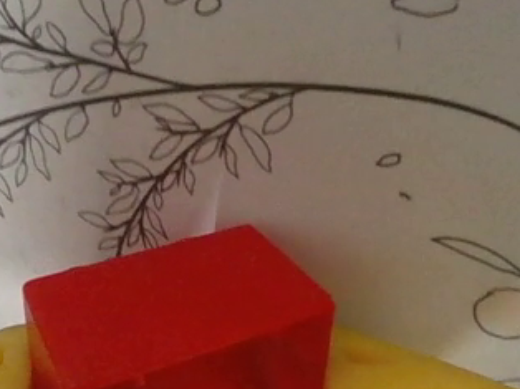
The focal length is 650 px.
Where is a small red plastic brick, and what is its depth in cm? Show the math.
Location: (179, 355)
Edges: (33, 369), (325, 369)
Apparent span = 325 − 33 = 292 px
Real span ≈ 3.4 cm
Depth = focal length × real span / apparent span = 650 × 3.4 / 292 = 7.6 cm
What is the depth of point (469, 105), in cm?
7.4
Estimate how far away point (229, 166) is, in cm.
8.7
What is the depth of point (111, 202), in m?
0.10
